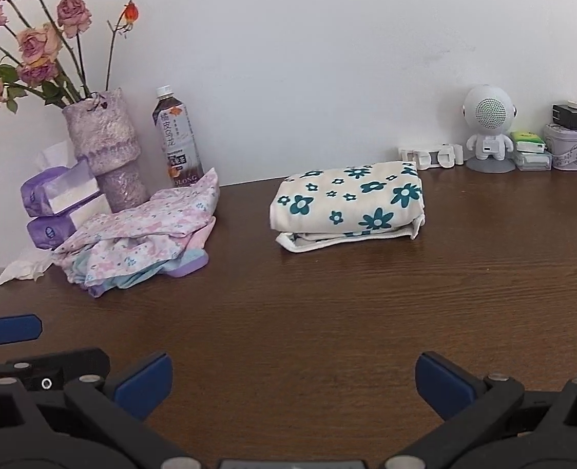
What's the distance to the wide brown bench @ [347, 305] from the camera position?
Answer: Around 322 millimeters
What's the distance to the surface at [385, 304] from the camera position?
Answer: Around 312 millimeters
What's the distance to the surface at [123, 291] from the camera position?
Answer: Around 431 millimeters
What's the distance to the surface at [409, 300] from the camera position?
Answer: Around 310 millimeters
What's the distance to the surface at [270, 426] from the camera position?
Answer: Around 224 millimeters
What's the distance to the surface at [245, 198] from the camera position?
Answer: Around 630 millimeters
